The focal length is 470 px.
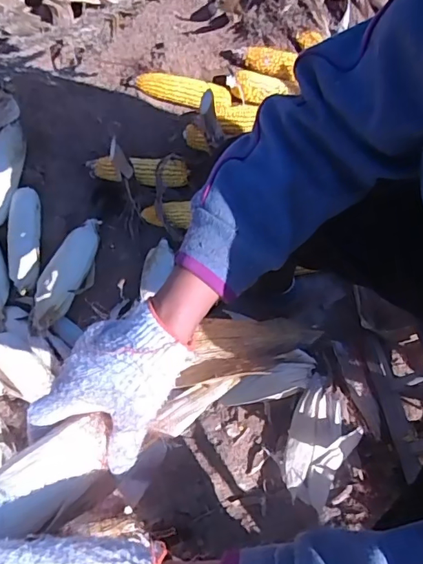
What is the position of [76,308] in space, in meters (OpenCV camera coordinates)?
(-0.247, 0.050, 0.884)

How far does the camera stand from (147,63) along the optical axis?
0.970m

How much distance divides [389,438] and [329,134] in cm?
57.5

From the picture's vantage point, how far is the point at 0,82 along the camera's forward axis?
0.690 metres

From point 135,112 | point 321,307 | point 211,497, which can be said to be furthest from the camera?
point 135,112

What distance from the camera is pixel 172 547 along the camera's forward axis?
702mm

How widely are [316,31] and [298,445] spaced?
30.54 inches

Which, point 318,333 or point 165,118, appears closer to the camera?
point 318,333

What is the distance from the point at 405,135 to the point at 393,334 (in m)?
0.547

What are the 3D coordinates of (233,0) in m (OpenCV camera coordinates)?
(0.043, -0.517, 0.891)

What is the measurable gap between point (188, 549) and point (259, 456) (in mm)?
174

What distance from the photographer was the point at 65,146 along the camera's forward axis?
94.6 cm

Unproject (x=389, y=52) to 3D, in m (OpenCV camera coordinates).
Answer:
(0.109, -0.140, 0.286)

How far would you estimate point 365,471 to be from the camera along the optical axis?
70.8cm

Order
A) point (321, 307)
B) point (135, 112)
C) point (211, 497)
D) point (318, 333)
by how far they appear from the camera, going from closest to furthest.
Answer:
point (318, 333) → point (211, 497) → point (321, 307) → point (135, 112)

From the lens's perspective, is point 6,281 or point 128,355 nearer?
point 128,355

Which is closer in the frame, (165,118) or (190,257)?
(190,257)

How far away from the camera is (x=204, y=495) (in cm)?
74.5

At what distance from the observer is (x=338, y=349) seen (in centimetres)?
80.8

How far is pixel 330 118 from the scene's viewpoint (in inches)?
13.33

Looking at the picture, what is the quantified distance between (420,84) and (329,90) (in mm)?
73

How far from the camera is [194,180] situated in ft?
3.080

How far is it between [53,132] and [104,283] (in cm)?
31.2
